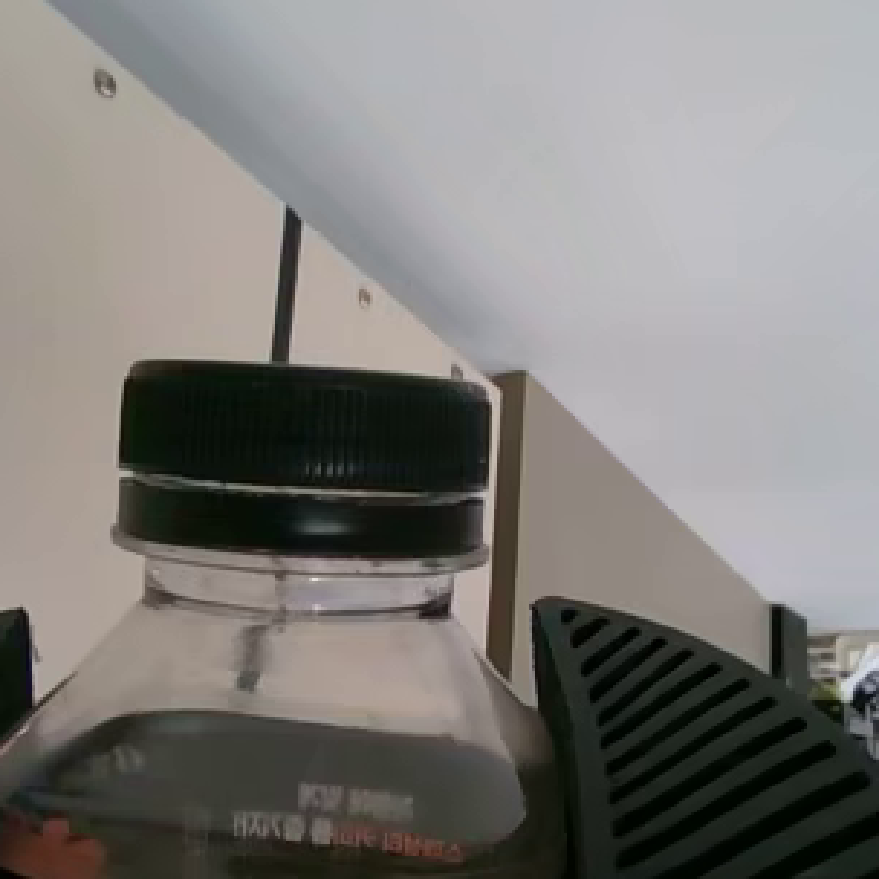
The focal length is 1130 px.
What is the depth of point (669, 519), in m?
1.120
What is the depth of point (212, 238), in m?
0.624
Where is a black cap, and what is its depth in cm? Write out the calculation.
Pixel: (247, 455)
Opposite edges: (296, 554), (310, 369)
Size in the image = √((310 - 296)² + (554 - 369)²) = 186 px
True size ≈ 1.7 cm
Depth = focal length · true size / size in the image = 1130 · 1.7 / 186 = 10.3 cm
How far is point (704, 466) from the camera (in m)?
0.989
